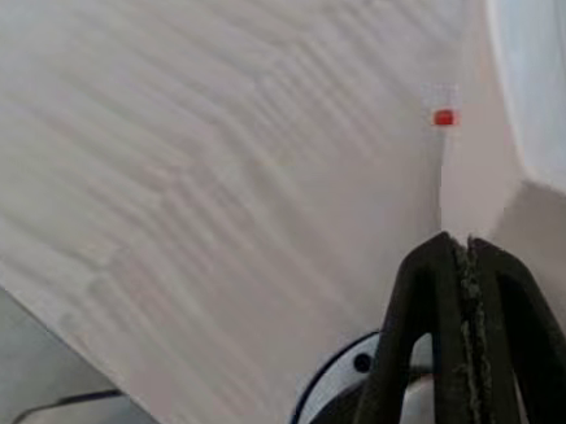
Say the depth of point <347, 73>. [inches] 16.2
How far away from the viewer does point <25, 212> sit? [inches] 16.6
As seen in the photo, which lies farther from the camera: point <252, 66> or point <541, 55>? point <252, 66>
Give the depth of point <191, 79> relative to the camera. [inches] 16.6
What's the camera's distance to point <1, 240>? [inches] 16.6
how far apart point <234, 189> and point <191, 79>
[inches] 2.3
Distance of point <234, 189> from the lens? [inches] 16.1
